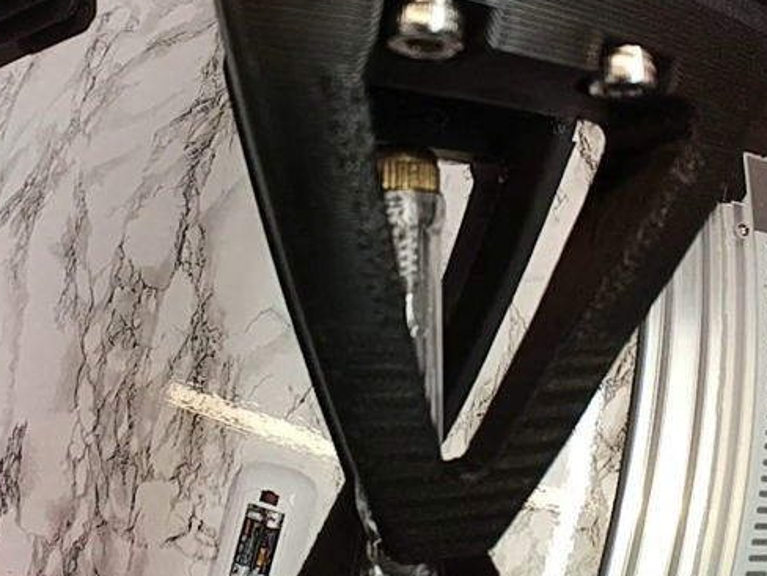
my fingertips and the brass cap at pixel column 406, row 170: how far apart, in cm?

Roughly 6 cm.

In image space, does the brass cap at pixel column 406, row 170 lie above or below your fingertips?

Above.

